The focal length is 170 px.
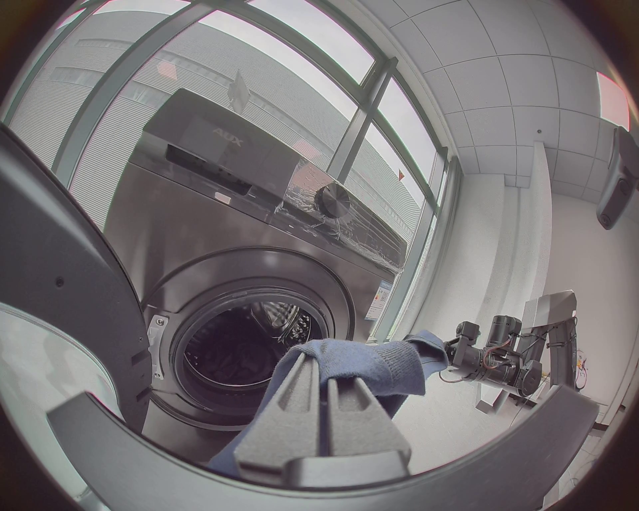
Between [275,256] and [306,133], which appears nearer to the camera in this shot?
[275,256]

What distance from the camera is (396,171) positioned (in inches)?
61.41

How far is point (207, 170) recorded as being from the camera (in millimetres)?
181

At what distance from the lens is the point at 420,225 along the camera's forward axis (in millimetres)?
1999

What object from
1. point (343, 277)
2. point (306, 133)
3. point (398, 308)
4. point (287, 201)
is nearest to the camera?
point (287, 201)

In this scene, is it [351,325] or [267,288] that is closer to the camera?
[267,288]

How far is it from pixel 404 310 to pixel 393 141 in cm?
192.9

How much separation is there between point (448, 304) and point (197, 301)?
265.6cm

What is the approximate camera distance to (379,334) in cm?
193.5

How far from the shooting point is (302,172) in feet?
0.819

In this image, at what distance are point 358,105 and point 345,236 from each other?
1492mm

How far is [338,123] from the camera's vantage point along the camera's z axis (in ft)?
3.731

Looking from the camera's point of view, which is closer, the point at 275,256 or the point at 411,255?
the point at 275,256

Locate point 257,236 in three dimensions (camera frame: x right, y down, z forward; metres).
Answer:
(-0.086, -0.025, 0.236)

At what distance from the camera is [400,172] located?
62.91 inches

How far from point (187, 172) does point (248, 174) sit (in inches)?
3.04

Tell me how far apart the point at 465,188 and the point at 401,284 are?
1.931 meters

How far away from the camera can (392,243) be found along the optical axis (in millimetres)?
406

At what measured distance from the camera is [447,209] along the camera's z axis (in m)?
1.969

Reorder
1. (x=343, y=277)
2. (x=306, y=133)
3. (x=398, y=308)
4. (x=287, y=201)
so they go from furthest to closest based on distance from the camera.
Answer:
(x=398, y=308)
(x=306, y=133)
(x=343, y=277)
(x=287, y=201)

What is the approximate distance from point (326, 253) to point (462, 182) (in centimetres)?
317.2

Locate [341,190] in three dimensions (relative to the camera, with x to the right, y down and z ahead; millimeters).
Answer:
(39, -108, 282)

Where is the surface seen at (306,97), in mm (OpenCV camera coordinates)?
(-86, -1084, 943)
